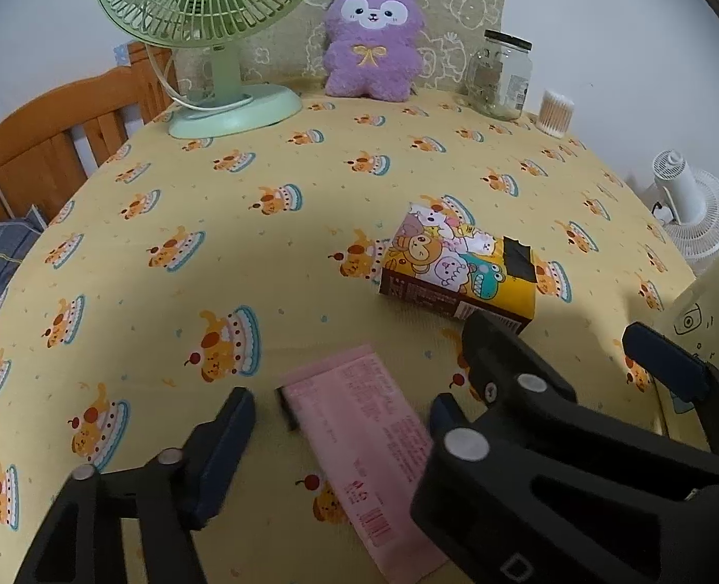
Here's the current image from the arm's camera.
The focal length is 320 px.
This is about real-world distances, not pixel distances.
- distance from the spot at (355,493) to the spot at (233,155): 0.277 metres
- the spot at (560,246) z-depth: 0.204 metres
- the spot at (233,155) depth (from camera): 0.257 metres
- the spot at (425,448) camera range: 0.105 metres
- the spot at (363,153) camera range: 0.266 metres
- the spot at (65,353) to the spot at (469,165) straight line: 0.338 metres
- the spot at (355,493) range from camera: 0.093 metres
